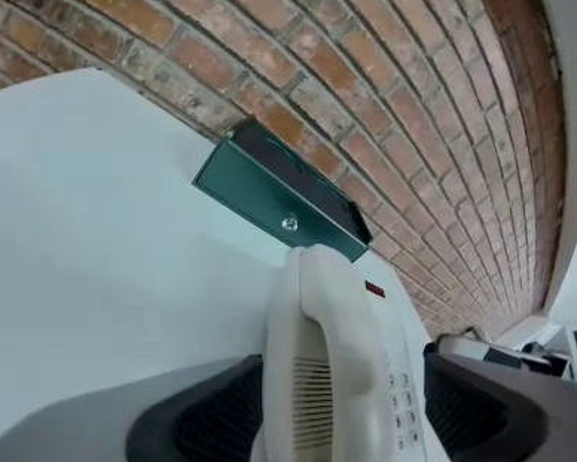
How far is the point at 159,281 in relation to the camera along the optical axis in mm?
166

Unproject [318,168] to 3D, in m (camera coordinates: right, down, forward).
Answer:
(0.055, -0.120, 0.424)

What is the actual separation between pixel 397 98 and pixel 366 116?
68 mm

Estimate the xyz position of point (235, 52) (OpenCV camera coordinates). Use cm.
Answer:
(-9.3, -26.7, 30.3)

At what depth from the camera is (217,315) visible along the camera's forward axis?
17.7 cm

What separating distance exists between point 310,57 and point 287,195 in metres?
0.232

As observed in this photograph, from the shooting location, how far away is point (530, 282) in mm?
922

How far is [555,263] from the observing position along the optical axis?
0.747m

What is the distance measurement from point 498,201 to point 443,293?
47.4 cm

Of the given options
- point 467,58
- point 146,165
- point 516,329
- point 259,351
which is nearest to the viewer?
point 259,351

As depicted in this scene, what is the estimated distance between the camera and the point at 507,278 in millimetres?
812

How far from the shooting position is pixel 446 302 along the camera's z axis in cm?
84.3

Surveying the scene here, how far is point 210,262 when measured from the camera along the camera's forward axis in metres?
0.212

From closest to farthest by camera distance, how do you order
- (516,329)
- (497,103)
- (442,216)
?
1. (497,103)
2. (442,216)
3. (516,329)

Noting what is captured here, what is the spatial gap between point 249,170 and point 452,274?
0.839m

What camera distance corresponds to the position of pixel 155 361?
0.408 feet

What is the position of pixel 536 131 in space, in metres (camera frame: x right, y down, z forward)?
(0.637, -0.295, 0.349)

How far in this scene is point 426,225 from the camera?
0.534 metres

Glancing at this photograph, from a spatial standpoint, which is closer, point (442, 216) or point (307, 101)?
point (307, 101)

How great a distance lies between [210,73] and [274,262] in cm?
30.3

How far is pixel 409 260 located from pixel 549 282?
1.633 m

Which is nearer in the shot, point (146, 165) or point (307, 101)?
point (146, 165)

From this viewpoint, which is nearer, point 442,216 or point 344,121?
point 344,121
